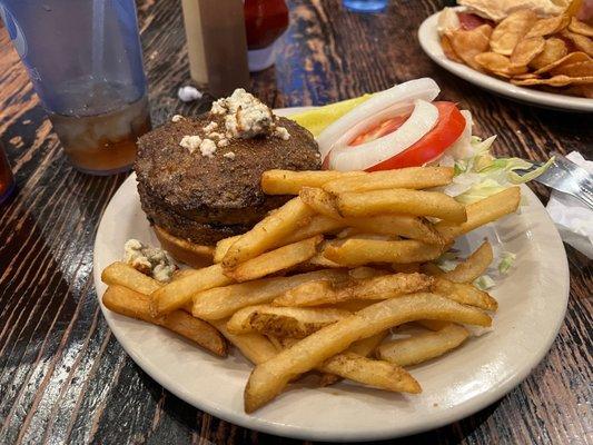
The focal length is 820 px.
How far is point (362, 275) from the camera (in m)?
0.435
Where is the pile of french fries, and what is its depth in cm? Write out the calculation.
Position in the image: (329, 280)
Edge pixels: (109, 307), (516, 207)
Apparent span = √((516 - 109)² + (307 - 207)²) = 419 px
Real span ≈ 21.9 cm
Distance from the camera = focal length × real span / apparent span = 820 × 21.9 / 419 = 42.9 cm
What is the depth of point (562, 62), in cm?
66.6
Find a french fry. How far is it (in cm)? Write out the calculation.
Position in the image: (348, 334)
Edge pixels: (248, 381), (477, 309)
Apparent span = √((477 - 248)² + (381 - 309)²) = 240 px
Real span ≈ 11.8 cm
Distance from the camera = focal length × real span / apparent span = 820 × 11.8 / 240 = 40.3 cm
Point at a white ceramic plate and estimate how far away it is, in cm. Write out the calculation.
Position in the image: (354, 402)
Edge pixels: (127, 352), (554, 335)
Apparent span = √((554 - 127)² + (352 - 335)²) = 427 px
Real span ≈ 21.8 cm
Distance from the camera = focal length × real span / apparent span = 820 × 21.8 / 427 = 41.9 cm
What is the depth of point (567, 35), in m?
0.689
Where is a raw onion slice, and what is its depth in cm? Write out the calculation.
Position in the image: (376, 108)
Edge pixels: (317, 140), (433, 80)
Apparent span = √((433 - 317)² + (140 - 80)²) = 131 px
Real span ≈ 8.9 cm
Distance from the camera = focal length × real span / apparent span = 820 × 8.9 / 131 = 55.7 cm
